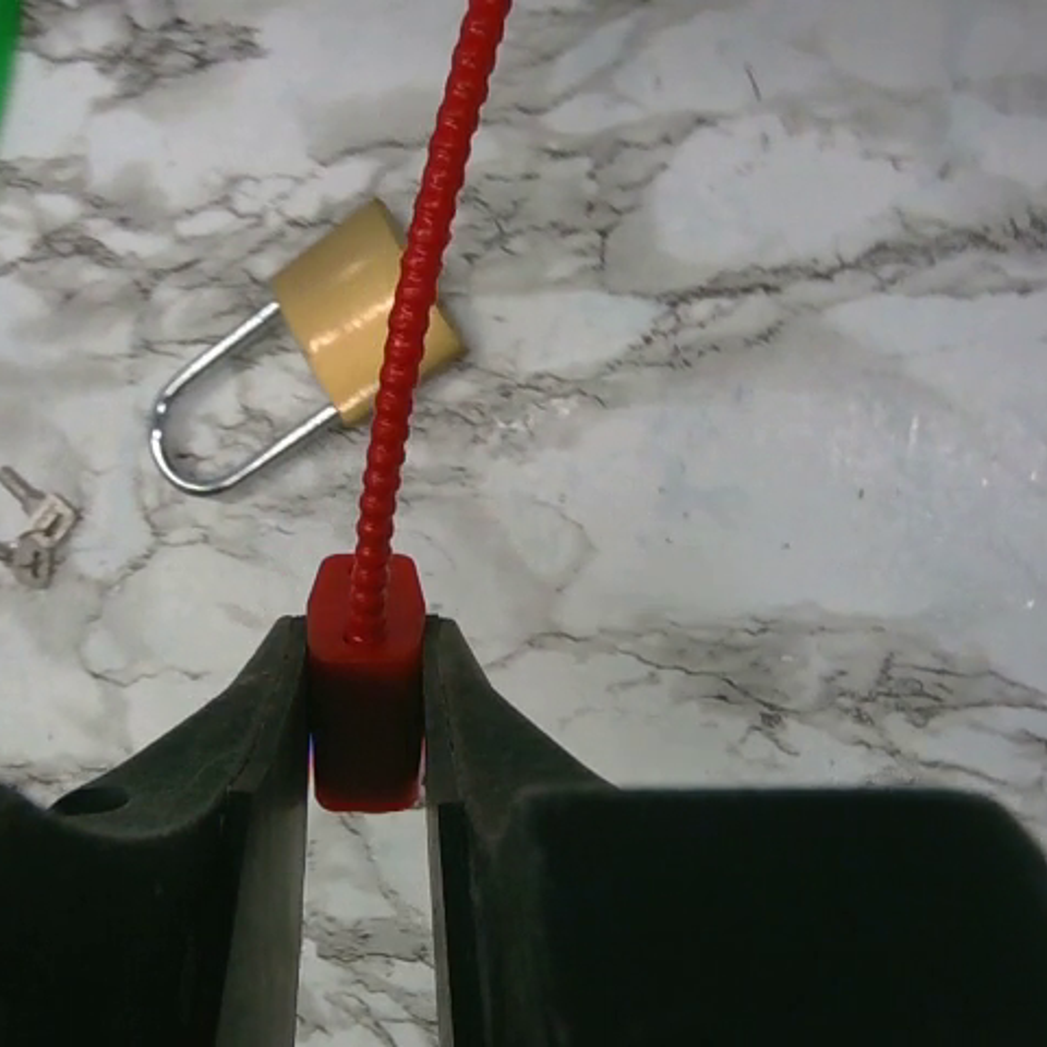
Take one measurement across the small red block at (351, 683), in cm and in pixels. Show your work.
Real size ≈ 1.4 cm
Endpoints: (308, 683), (419, 683)
Size in the image = 419 - 308 = 111 px
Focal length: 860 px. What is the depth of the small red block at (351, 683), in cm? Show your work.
Depth = focal length * real size / size in the image = 860 * 1.4 / 111 = 10.8 cm
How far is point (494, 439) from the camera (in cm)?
26.7
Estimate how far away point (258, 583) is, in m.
0.297
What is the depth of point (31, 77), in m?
0.325
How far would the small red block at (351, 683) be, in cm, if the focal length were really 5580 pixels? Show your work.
Depth = focal length * real size / size in the image = 5580 * 1.4 / 111 = 70.4 cm
